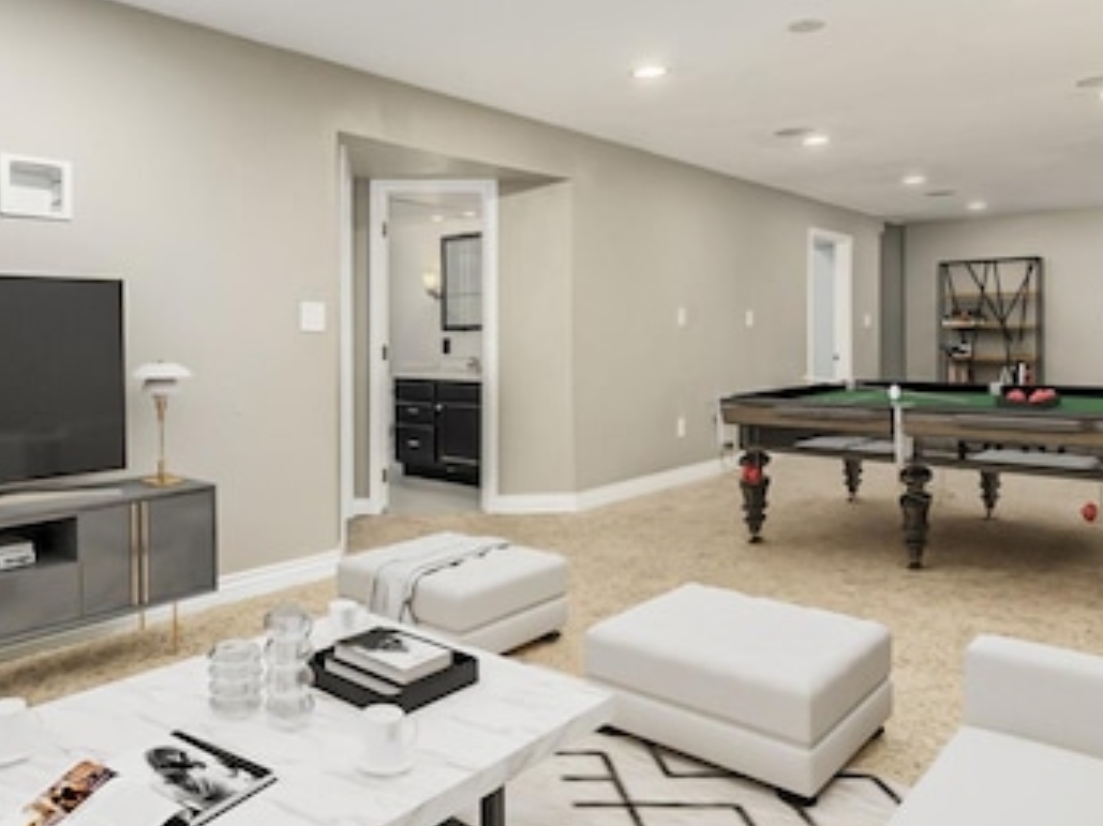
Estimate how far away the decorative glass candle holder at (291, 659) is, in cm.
196.7
